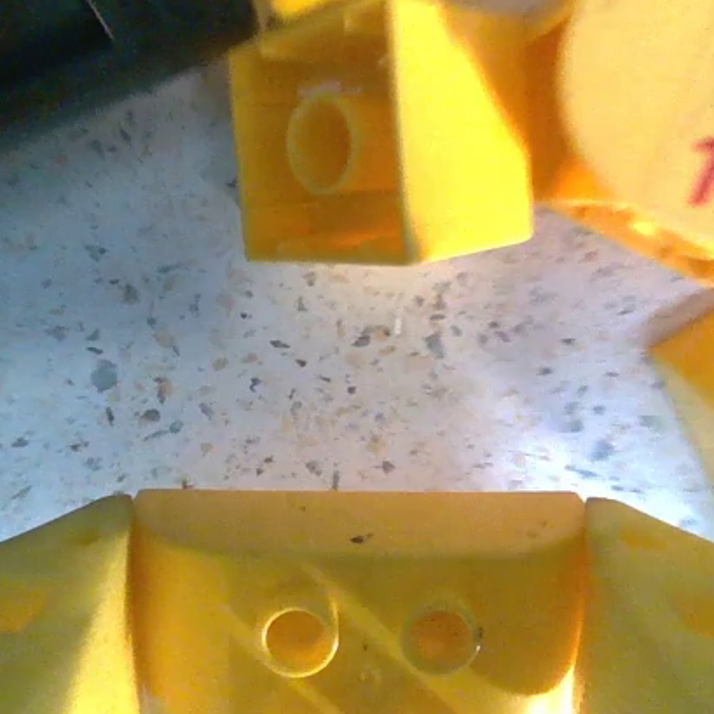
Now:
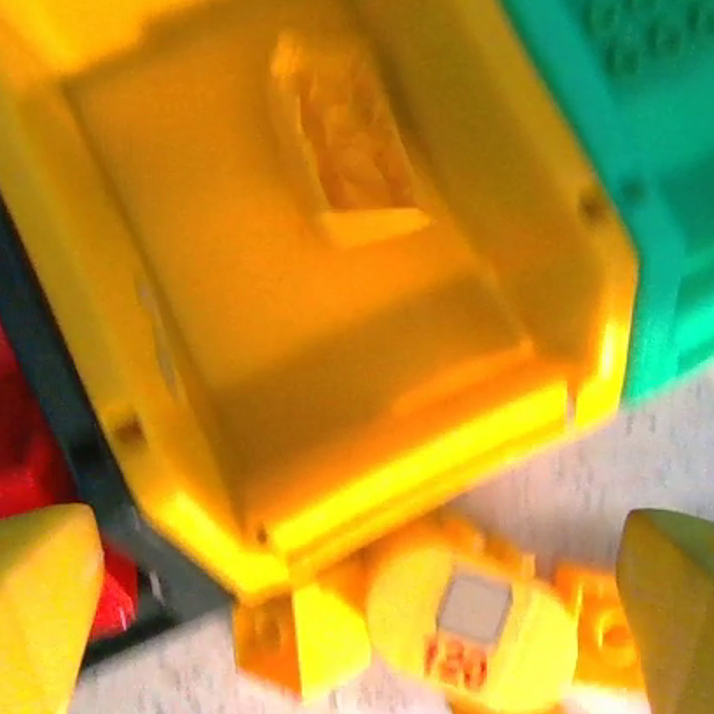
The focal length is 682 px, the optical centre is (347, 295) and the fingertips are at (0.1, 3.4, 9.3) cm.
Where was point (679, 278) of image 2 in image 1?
out of view
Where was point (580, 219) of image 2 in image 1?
out of view
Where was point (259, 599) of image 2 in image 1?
[297, 44]
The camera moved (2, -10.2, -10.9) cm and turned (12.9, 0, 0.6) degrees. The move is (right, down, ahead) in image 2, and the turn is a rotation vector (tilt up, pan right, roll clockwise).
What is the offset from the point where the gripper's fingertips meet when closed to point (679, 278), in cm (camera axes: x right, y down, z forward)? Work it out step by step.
In image 1: out of view, so can't triangulate
Depth by eye ≈ 16.1 cm
Right of the camera = (x - centre x) · depth / focal length = (679 - 347) · 16.1 / 682 = 7.8 cm
Down from the camera = (y - centre y) · depth / focal length = (278 - 295) · 16.1 / 682 = -0.4 cm
From the fingertips = (right, down, depth) - fingertips = (7.8, -0.4, 16.1) - (0.1, 3.4, 9.3) = (7.7, -3.8, 6.8) cm
If I closed now, would that point be between the fingertips? no
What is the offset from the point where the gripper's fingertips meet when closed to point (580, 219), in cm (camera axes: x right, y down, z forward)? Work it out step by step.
In image 1: out of view, so can't triangulate
Depth by eye ≈ 15.4 cm
Right of the camera = (x - centre x) · depth / focal length = (580 - 347) · 15.4 / 682 = 5.3 cm
Down from the camera = (y - centre y) · depth / focal length = (219 - 295) · 15.4 / 682 = -1.7 cm
From the fingertips = (right, down, depth) - fingertips = (5.3, -1.7, 15.4) - (0.1, 3.4, 9.3) = (5.2, -5.1, 6.1) cm
If I closed now, would that point be between the fingertips? no
